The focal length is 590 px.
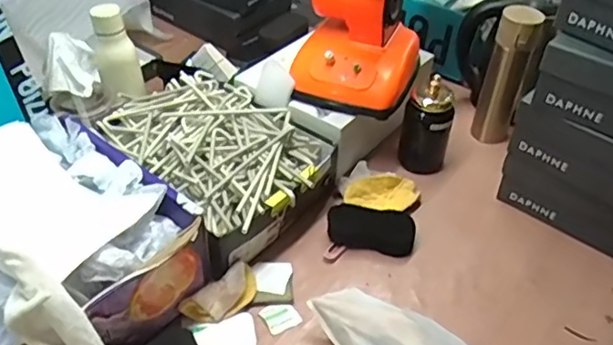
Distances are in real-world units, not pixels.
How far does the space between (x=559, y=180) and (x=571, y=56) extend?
0.632 ft

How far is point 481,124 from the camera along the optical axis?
1.038 meters

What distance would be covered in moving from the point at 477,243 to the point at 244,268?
1.119 feet

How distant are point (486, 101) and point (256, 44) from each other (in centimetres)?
49.6

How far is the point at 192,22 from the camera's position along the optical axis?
1294 millimetres

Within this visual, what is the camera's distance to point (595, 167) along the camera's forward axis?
2.583 feet

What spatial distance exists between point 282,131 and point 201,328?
0.310 metres

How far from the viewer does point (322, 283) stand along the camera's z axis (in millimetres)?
824

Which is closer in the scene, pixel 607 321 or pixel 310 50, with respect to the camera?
pixel 607 321

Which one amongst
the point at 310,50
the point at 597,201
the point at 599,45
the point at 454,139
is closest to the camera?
the point at 599,45

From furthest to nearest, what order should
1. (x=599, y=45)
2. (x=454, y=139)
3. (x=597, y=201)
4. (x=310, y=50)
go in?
(x=454, y=139) > (x=310, y=50) > (x=597, y=201) > (x=599, y=45)

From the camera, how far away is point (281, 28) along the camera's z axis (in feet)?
4.075

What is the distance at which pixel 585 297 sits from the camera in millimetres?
792

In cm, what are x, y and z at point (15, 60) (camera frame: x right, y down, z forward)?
(-36.7, -14.1, 74.0)

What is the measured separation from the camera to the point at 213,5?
3.927ft

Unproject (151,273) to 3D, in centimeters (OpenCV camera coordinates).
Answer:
(-17.3, 11.3, 65.6)

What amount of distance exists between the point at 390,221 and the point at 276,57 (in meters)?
0.360

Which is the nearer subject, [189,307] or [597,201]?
[189,307]

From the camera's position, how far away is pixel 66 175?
74.0cm

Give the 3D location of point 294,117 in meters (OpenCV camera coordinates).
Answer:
(-0.019, -0.086, 0.915)

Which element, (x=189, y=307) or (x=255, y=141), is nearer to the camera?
(x=189, y=307)

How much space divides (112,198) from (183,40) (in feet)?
2.231

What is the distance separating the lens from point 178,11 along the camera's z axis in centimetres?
129.3
